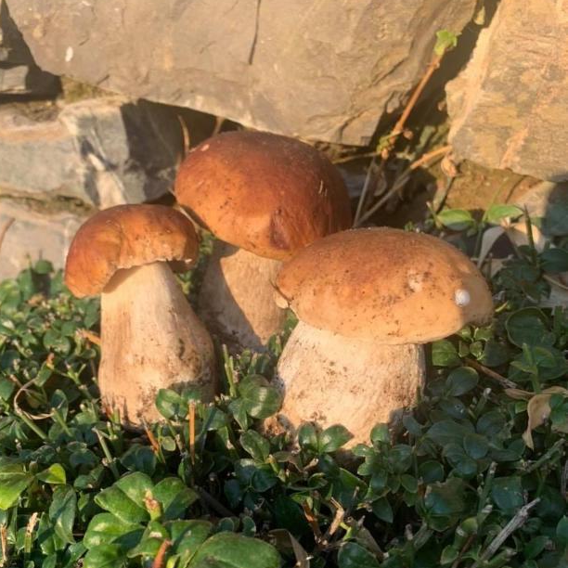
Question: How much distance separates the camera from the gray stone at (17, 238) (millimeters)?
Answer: 656mm

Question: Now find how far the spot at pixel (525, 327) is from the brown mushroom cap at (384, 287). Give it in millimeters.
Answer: 109mm

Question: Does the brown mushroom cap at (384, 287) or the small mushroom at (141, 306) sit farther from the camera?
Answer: The small mushroom

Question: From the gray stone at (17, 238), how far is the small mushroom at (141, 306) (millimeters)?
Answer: 193mm

